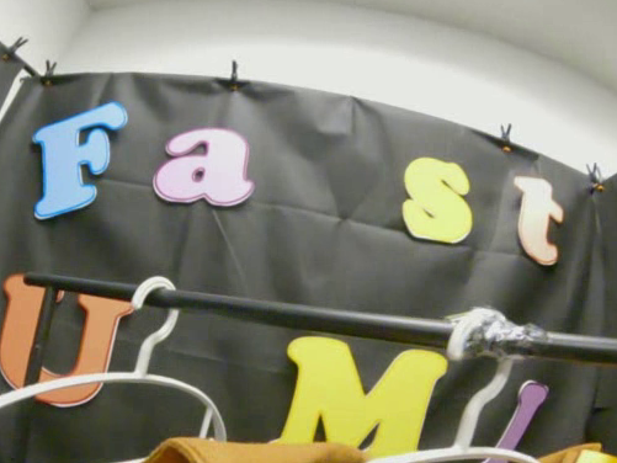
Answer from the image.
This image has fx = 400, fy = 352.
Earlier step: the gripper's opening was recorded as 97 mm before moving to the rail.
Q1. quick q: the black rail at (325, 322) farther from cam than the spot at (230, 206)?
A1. Nope.

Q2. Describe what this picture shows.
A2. Colorful cut-out letters are fixed to a black sheet hung with clips, with a dark rail holding white hangers and orange-brown fabric in front of it.

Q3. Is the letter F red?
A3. No, the letter F is blue.

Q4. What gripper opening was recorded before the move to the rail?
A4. 97 mm

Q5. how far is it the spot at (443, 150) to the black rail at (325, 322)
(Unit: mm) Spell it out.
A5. Eight hundred sixty-two millimetres.

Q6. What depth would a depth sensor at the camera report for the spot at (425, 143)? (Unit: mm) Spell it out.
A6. Nine hundred sixty-seven millimetres.

